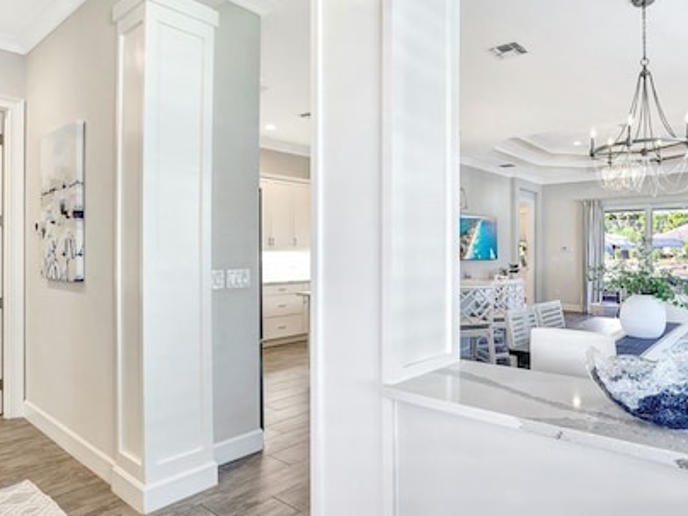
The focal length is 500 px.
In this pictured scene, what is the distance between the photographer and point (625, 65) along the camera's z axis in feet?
12.3

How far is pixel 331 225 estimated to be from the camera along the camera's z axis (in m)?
1.63

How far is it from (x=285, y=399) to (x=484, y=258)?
16.4 feet

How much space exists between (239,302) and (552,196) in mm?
8432

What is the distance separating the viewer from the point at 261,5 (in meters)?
3.06

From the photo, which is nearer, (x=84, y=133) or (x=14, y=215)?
(x=84, y=133)

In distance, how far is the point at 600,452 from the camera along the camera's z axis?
39.6 inches

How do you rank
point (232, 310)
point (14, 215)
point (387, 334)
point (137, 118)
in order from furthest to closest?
point (14, 215)
point (232, 310)
point (137, 118)
point (387, 334)

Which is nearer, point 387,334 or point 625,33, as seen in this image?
point 387,334

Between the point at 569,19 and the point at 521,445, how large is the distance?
9.72 ft

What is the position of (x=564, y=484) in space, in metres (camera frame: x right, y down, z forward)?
(0.49, 0.51, 1.06)

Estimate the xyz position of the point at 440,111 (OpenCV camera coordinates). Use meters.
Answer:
(0.32, -0.48, 1.59)

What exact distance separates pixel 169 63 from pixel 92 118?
0.70 meters

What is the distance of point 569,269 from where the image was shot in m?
9.51

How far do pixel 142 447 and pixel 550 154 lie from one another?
7.53 m

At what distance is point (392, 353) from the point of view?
1437 millimetres

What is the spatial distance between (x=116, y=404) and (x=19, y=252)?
5.92 ft

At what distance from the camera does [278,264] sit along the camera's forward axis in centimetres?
700

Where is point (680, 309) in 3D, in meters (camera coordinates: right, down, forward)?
(2.57, 0.39, 3.50)

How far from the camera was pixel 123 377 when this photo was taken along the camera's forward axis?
105 inches

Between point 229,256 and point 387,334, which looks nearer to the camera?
point 387,334

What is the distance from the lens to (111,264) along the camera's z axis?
2809 millimetres

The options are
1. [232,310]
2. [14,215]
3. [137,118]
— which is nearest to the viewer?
[137,118]
